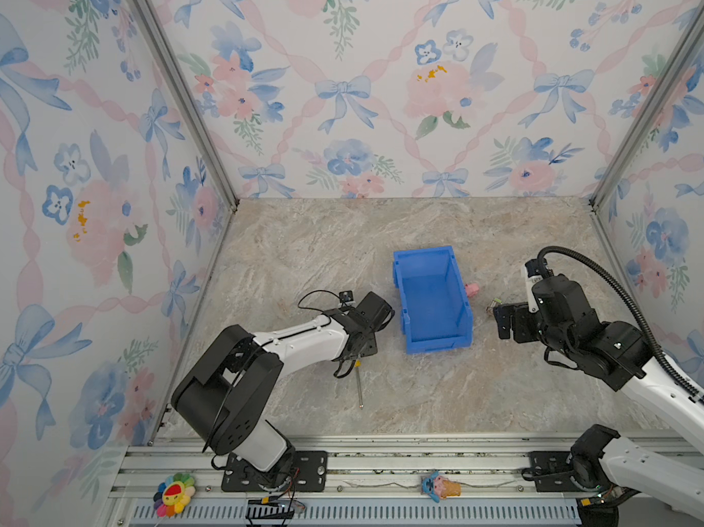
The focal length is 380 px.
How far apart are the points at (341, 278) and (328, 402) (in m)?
0.33
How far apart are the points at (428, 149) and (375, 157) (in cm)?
16.0
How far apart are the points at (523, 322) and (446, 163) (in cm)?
61.8
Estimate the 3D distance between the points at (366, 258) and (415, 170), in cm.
31.6
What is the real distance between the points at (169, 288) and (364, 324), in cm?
53.1
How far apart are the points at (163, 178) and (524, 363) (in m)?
0.96
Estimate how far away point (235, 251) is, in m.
1.10
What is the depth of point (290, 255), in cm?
109.1
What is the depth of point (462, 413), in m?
0.83
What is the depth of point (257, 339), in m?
0.50
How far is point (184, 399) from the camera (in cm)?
46.2
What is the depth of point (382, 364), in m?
0.90
